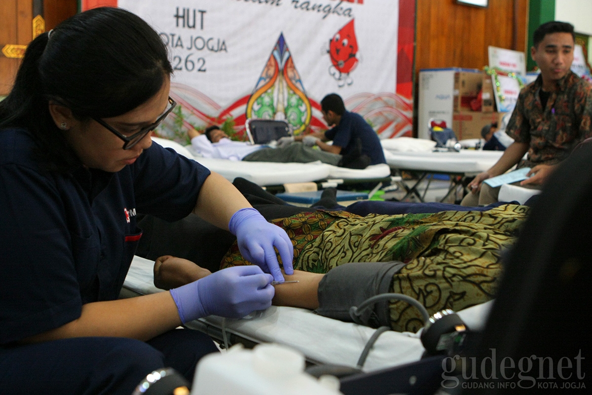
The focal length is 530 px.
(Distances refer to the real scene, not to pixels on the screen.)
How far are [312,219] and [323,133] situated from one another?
404 cm

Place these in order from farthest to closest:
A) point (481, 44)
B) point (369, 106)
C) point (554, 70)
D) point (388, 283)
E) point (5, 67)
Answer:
point (481, 44)
point (369, 106)
point (5, 67)
point (554, 70)
point (388, 283)

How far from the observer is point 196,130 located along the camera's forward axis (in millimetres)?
5336

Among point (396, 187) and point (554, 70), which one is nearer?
point (554, 70)

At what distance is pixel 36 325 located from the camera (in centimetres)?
81

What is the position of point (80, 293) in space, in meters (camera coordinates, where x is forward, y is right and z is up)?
(0.95, -0.39, -0.17)

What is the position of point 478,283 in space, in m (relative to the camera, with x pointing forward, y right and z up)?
(1.01, 0.35, -0.16)

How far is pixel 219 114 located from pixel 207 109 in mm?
154

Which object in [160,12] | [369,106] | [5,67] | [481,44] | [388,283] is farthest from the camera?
[481,44]

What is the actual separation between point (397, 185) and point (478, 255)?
461cm

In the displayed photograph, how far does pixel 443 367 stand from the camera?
2.04ft

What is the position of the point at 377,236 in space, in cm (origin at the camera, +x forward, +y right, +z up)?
(137, 21, -10)

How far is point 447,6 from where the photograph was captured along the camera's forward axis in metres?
7.89

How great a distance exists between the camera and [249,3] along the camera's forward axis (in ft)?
18.8

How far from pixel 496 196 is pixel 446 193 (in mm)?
3615

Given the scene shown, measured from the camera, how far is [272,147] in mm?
4586

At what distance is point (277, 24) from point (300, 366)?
19.6ft

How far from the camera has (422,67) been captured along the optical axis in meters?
7.71

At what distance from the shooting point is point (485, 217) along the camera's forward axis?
53.1 inches

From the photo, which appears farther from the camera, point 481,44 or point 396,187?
point 481,44

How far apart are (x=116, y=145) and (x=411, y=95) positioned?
6.94m

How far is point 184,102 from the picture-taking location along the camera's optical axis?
17.1ft

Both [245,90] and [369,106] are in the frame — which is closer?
[245,90]
